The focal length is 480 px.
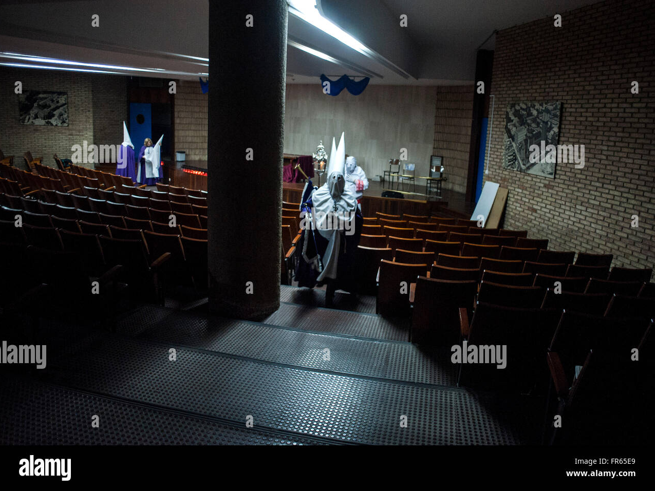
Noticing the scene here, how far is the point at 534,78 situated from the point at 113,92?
17.0 metres

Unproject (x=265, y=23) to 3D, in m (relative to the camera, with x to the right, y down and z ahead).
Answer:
(-0.57, -2.03, 4.43)

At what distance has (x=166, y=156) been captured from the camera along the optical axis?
75.8ft

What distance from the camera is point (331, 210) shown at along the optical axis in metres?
5.52

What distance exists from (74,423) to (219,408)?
0.81 metres

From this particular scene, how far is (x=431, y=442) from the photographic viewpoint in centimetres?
280

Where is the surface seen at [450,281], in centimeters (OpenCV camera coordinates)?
(111, 32, 433)

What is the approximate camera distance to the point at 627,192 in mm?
7592

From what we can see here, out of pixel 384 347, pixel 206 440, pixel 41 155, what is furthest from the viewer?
pixel 41 155

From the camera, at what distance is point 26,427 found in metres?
2.70

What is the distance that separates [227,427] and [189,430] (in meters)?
0.22

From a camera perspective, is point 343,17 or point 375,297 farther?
point 343,17

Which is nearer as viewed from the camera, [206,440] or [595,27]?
[206,440]

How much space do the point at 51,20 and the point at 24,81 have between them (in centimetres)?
1181

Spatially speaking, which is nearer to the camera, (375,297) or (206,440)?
(206,440)

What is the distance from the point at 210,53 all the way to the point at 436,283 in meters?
2.99

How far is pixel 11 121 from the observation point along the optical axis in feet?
58.1

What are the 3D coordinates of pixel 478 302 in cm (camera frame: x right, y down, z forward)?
(106, 40, 338)

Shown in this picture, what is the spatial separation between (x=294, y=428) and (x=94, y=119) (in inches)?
789

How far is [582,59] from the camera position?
871 cm

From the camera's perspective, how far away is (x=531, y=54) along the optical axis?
10159 millimetres

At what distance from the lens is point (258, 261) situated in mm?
4808

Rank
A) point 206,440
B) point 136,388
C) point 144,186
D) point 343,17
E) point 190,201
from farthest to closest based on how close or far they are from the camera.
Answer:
point 144,186, point 190,201, point 343,17, point 136,388, point 206,440
